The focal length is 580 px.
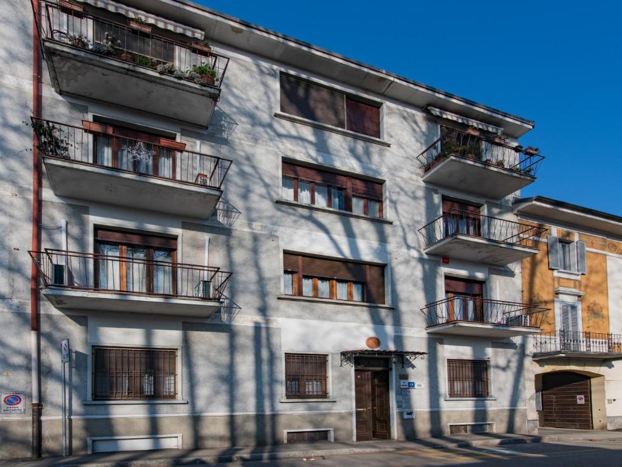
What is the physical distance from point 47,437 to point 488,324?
12340mm

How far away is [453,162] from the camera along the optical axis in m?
18.5

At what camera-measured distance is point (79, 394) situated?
12.9 metres

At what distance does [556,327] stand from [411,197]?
7.31 m

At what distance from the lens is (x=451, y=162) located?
18.5 meters

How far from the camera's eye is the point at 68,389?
12.8 meters

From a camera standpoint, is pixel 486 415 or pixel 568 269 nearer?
pixel 486 415

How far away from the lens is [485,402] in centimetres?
1853

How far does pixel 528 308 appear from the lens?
789 inches

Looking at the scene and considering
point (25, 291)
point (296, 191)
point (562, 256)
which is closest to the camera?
point (25, 291)

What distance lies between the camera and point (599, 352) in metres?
20.2

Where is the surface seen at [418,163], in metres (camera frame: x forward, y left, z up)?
(19.44, -3.57, 2.34)

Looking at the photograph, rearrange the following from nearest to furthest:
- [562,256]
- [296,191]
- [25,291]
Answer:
[25,291], [296,191], [562,256]

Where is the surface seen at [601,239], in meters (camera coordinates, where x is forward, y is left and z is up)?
(23.14, -11.49, -0.23)

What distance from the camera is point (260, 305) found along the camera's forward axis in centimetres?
1549

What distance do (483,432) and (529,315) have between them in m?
4.33

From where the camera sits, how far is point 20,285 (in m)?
12.8

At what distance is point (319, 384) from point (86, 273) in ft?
22.4

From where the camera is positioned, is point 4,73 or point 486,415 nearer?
point 4,73

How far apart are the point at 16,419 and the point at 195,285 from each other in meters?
4.79

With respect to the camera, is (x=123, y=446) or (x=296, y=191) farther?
(x=296, y=191)

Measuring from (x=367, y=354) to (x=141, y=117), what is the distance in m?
8.85

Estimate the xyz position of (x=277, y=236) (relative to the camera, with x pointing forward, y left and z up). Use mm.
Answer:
(16219, 919, -76)
